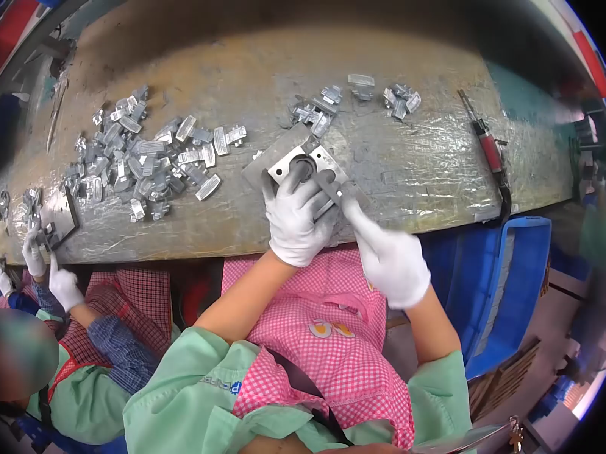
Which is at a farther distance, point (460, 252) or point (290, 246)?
point (460, 252)

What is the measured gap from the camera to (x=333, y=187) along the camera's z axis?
11.69 inches

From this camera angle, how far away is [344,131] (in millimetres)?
352

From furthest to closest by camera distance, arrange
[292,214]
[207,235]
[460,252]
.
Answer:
[460,252] → [207,235] → [292,214]

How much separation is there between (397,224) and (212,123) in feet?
1.170

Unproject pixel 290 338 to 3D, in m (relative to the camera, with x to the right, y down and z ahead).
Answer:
(-0.015, 0.149, 0.285)

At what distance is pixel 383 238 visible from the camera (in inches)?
10.08

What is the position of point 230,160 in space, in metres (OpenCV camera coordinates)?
(-0.115, -0.105, 0.348)

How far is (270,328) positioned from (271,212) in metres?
0.184

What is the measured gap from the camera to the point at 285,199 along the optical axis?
294 millimetres

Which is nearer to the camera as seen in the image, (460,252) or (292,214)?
(292,214)

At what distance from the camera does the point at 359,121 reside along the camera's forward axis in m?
0.352

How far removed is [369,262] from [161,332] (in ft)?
1.918

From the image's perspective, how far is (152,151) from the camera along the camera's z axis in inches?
11.86

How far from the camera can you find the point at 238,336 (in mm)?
325

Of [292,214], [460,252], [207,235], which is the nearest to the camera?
[292,214]

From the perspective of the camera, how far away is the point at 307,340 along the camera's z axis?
0.272 meters

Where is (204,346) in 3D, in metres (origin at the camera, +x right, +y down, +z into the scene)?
(-0.126, 0.158, 0.257)

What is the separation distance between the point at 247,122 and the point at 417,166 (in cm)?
30.0

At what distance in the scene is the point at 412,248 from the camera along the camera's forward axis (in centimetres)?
25.5

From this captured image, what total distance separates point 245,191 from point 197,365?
26.3cm

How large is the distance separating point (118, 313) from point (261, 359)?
525mm
